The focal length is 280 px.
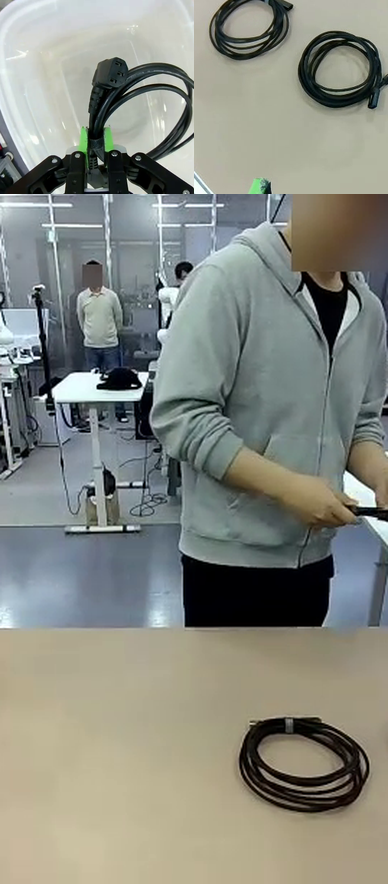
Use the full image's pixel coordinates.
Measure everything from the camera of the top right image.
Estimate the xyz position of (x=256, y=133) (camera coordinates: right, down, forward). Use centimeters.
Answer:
(-5.6, 5.6, 43.9)

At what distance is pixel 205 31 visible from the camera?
0.55 meters

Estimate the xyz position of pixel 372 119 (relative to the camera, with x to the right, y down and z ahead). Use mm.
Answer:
(124, 34, 414)

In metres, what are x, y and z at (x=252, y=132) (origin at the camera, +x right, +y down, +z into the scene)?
(-0.062, 0.055, 0.441)

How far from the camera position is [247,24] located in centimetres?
53.4

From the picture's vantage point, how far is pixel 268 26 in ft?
1.70

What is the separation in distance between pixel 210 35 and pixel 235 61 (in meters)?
0.09

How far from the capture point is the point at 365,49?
0.45 metres

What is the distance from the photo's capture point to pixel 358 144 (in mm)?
402

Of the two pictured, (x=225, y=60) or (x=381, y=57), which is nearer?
(x=381, y=57)

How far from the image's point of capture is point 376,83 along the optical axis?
42.2 centimetres

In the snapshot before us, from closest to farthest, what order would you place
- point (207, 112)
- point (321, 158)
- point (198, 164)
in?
point (321, 158) < point (198, 164) < point (207, 112)

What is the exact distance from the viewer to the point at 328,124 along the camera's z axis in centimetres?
42.3

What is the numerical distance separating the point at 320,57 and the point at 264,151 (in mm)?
179

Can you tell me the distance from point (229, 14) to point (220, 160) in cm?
29.3

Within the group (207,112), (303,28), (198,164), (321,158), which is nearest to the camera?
(321,158)

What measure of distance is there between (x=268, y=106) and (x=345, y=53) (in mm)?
158

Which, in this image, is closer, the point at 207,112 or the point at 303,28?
the point at 207,112

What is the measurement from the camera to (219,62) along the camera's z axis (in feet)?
1.67

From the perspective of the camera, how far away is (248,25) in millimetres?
533

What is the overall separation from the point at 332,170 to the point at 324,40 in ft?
0.73

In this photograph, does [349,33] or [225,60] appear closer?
[349,33]

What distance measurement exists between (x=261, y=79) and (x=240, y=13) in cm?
16.6
